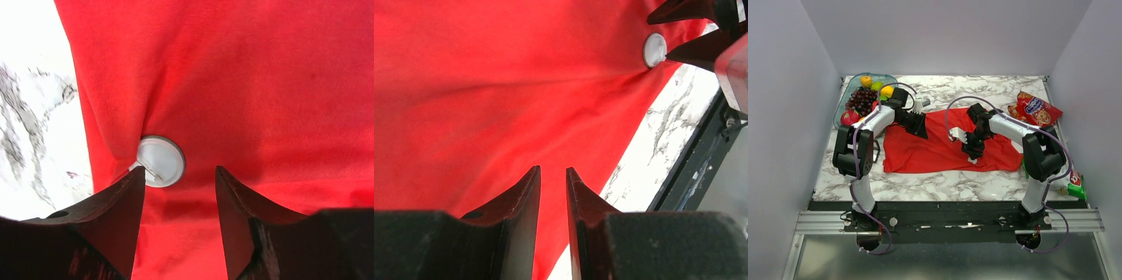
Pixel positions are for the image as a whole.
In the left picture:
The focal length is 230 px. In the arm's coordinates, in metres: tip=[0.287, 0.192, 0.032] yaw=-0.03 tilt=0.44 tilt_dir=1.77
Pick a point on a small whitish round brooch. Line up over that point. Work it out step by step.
Small whitish round brooch: at (160, 162)
Spot straight below the gripper: (182, 161)
Error right in the picture: about -0.016 m
Error up in the picture: about -0.001 m
Picture right, in the arm's axes = (cos(yaw), sin(yaw)) = (cos(-0.03), sin(-0.03)) = (1.000, -0.030)
Picture up, in the arm's axes = (-sin(yaw), cos(yaw)) = (0.030, 1.000)
Move = error right * picture right + error up * picture up = -0.016 * (1.000, -0.030) + (-0.001) * (0.030, 1.000) = (-0.016, -0.001) m
New position = tip + move = (0.287, 0.192) + (-0.016, -0.001) = (0.271, 0.191) m
Distance to move = sqrt((-0.016)^2 + (-0.001)^2) = 0.016 m
Lined up before the move (within 0.02 m)? 0.016 < 0.02, so yes
